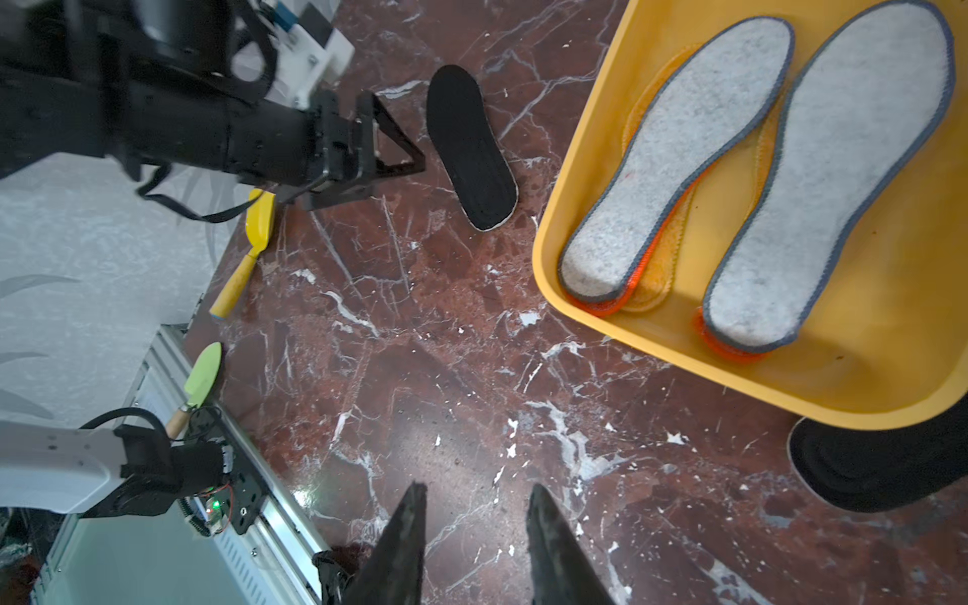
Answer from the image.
best vertical move in the frame to get away from the storage box at (581, 173): down
For the storage box at (581, 173) versus the yellow-orange insole at (660, 268) in the camera frame, the vertical direction is up.
Horizontal direction the storage box at (581, 173) must be moved in the image to align with the gripper: left.
The correct sideways move for the gripper to avoid the yellow-orange insole at (660, 268) is to the left.
